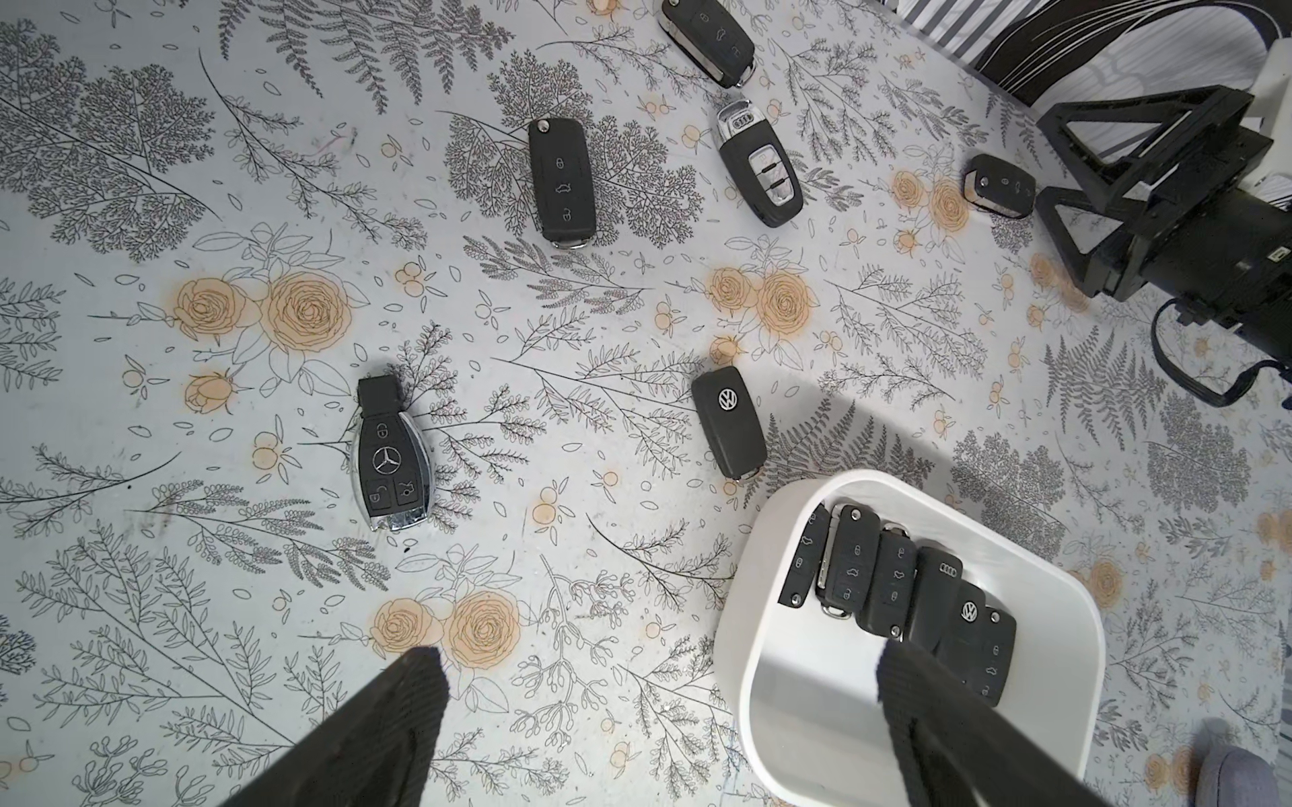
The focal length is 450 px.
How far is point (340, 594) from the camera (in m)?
0.233
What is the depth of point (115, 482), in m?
0.210
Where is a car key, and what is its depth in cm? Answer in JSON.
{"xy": [558, 144], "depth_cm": 25.9}
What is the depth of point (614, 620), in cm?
27.1
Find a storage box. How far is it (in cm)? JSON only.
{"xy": [796, 660], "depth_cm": 29.9}
